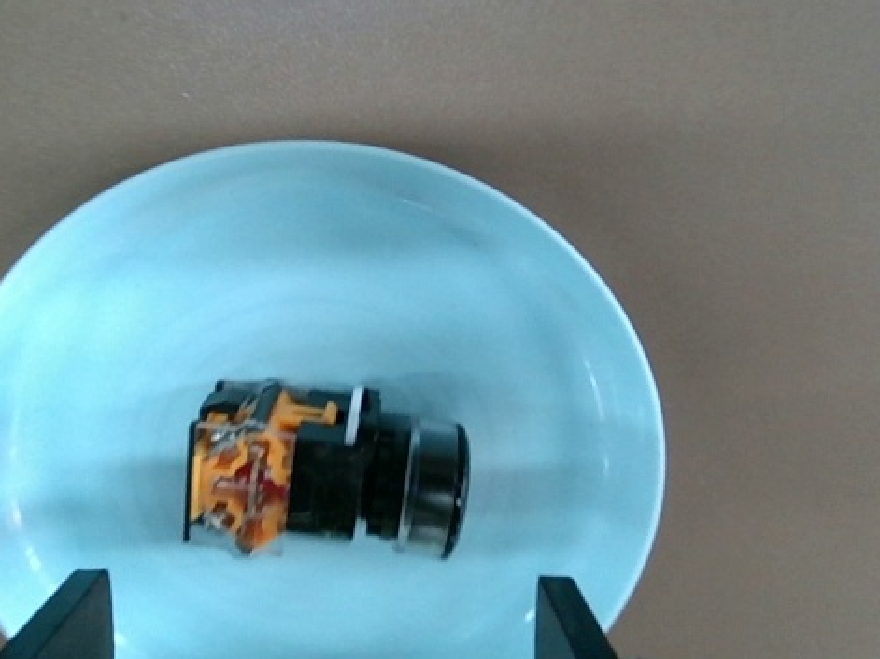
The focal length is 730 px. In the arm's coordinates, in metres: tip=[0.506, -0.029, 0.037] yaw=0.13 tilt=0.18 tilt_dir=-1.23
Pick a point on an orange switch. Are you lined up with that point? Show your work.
Orange switch: at (318, 484)
Where the gripper would land: (331, 545)
Offset right in the picture ~ -0.003 m
Offset up in the picture ~ 0.018 m
Picture right, in the arm's axes = (cos(yaw), sin(yaw)) = (cos(0.13), sin(0.13)) = (0.992, 0.130)
Picture up, in the arm's axes = (-sin(yaw), cos(yaw)) = (-0.130, 0.992)
Move = offset right * picture right + offset up * picture up = -0.003 * (0.992, 0.130) + 0.018 * (-0.130, 0.992) = (-0.005, 0.017) m
Goal = tip + move = (0.506, -0.029) + (-0.005, 0.017) = (0.501, -0.012) m
Length of the move = sqrt((-0.005)**2 + 0.017**2) = 0.018 m
Lined up (within 0.02 m)? 0.018 < 0.02, so yes
